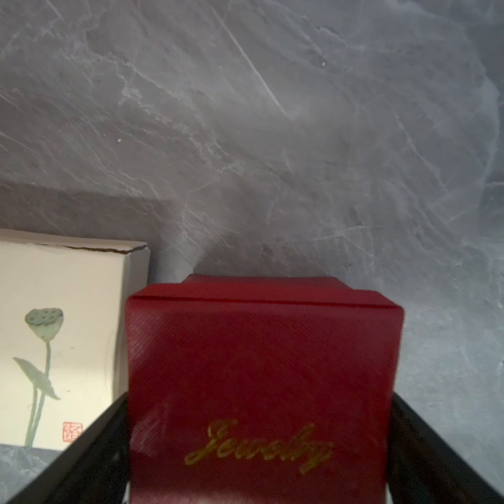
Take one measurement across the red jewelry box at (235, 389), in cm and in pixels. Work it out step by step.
Physical size ≈ 7.7 cm
Edges: (129, 389), (392, 389)
Apparent size = 392 − 129 = 263 px
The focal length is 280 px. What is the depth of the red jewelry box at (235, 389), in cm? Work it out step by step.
Depth = focal length × physical size ÷ apparent size = 280 × 7.7 ÷ 263 = 8.2 cm
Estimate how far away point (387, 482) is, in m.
0.088
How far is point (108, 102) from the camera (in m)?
0.151
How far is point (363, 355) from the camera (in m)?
0.082
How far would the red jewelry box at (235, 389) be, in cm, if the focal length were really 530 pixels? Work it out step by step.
Depth = focal length × physical size ÷ apparent size = 530 × 7.7 ÷ 263 = 15.5 cm
